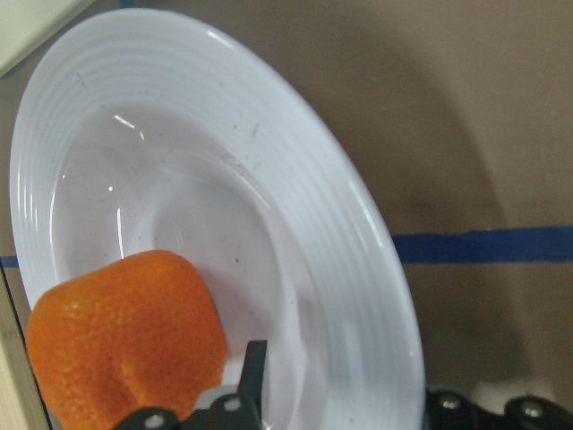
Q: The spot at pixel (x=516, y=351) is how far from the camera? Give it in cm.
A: 12.1 cm.
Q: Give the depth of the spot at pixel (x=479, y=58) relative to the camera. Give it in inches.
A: 4.3 in.
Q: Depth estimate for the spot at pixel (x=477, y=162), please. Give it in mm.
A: 115 mm.
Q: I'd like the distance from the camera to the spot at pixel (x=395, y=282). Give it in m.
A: 0.102 m.
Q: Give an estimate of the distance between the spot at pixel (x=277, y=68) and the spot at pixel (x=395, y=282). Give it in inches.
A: 3.4 in.
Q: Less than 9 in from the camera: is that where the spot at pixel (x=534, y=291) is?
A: Yes.
